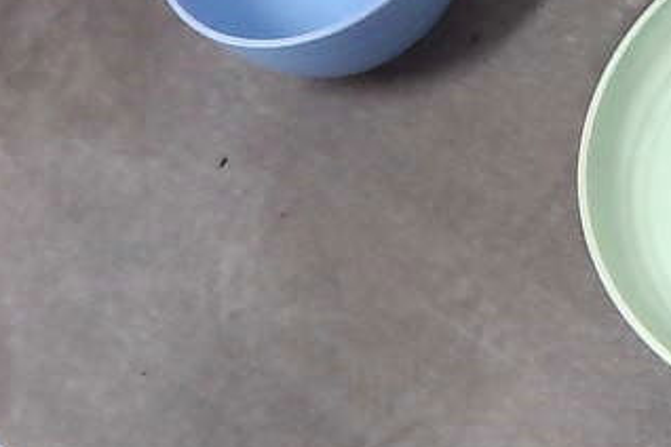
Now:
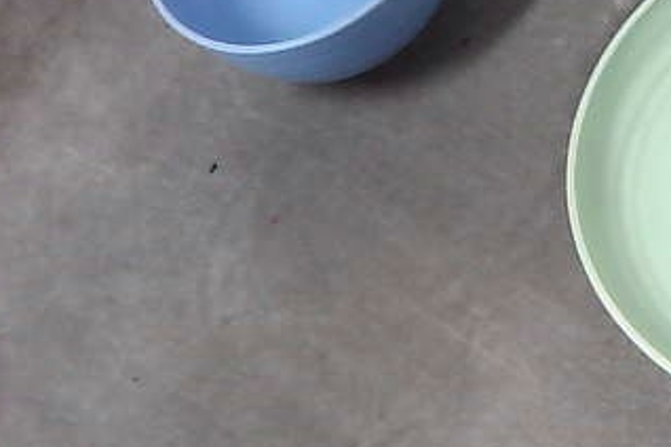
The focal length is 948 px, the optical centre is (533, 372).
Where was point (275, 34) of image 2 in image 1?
[286, 29]
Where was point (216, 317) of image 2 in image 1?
[224, 312]
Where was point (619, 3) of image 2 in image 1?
[632, 0]
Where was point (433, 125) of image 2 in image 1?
[444, 121]
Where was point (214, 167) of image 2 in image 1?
[224, 162]
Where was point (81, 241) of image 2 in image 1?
[90, 234]
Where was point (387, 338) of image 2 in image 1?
[395, 334]
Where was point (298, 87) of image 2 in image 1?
[309, 82]
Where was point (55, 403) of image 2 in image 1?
[63, 397]
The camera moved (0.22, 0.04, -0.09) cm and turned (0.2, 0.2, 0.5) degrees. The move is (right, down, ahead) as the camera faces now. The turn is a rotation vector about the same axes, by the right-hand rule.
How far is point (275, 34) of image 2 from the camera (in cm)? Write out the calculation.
In image 1: (286, 29)
Lens distortion: small
Corrected for the turn = (286, 29) rotated by (-0.2, -0.2, -0.5) degrees = (280, 35)
Parallax in x = 280 - 275 = 5 px, too small to triangulate
Depth by eye ≈ 41.3 cm
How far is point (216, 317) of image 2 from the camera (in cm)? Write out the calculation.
In image 1: (224, 312)
Lens distortion: small
Corrected for the turn = (224, 312) rotated by (-0.2, -0.2, -0.5) degrees = (220, 318)
Parallax in x = 220 - 216 = 4 px, too small to triangulate
Depth by eye ≈ 38.9 cm
